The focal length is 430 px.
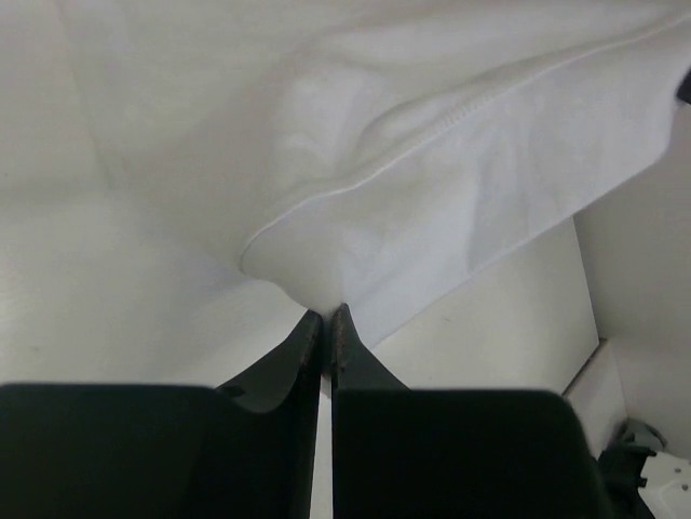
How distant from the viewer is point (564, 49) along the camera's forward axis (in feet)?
0.736

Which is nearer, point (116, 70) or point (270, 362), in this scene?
point (270, 362)

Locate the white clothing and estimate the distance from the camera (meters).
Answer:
[454,162], 0.193 meters

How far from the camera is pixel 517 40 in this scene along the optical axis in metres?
0.228

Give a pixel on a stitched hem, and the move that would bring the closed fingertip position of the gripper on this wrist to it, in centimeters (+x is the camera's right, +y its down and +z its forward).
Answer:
(432,134), offset (4.6, -7.5, 4.4)

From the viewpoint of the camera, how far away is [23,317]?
0.258 m

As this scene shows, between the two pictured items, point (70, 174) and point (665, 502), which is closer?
point (70, 174)

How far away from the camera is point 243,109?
10.68 inches

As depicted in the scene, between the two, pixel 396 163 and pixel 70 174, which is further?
pixel 70 174

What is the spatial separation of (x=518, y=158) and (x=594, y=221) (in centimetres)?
59.7

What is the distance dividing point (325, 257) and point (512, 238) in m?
0.105

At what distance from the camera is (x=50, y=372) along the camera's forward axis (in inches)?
10.44

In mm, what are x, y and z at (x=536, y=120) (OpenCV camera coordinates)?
(97, -73, 214)

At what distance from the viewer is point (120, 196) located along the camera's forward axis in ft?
0.959

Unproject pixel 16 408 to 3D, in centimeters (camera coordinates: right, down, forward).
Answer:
(-2.6, 1.1, 3.3)

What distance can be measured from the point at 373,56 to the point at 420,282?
0.486ft

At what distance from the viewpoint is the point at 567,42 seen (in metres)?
0.226

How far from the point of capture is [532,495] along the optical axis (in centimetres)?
2.9

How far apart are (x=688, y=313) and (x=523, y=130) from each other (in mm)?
659
